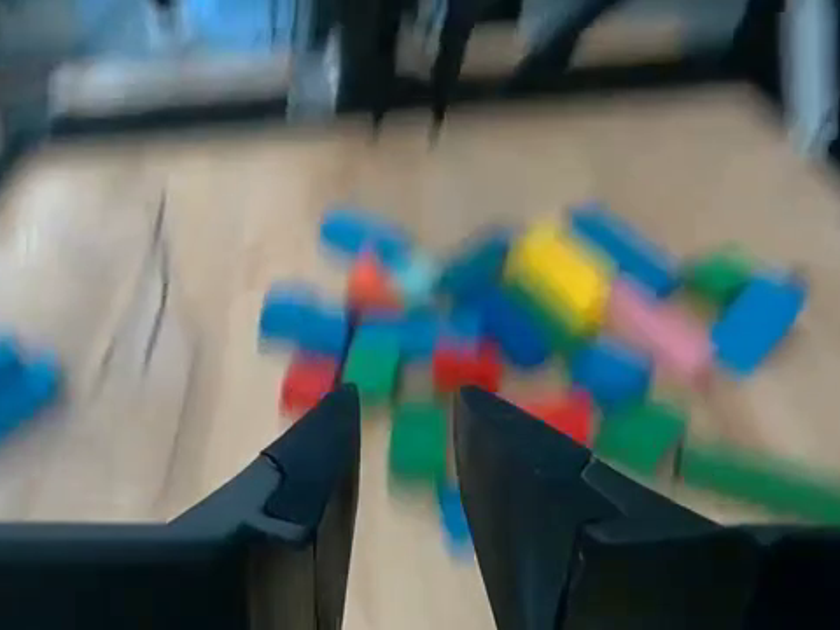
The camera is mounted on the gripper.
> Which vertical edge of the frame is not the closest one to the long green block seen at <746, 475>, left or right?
left
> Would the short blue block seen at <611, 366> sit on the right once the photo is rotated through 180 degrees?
no
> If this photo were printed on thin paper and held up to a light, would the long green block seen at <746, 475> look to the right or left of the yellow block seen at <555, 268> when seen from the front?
right
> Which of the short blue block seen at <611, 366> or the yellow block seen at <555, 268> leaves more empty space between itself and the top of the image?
the short blue block
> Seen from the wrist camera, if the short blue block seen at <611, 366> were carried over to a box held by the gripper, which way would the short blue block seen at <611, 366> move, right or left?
left
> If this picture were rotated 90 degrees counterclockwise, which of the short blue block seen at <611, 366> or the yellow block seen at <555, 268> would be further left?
the yellow block
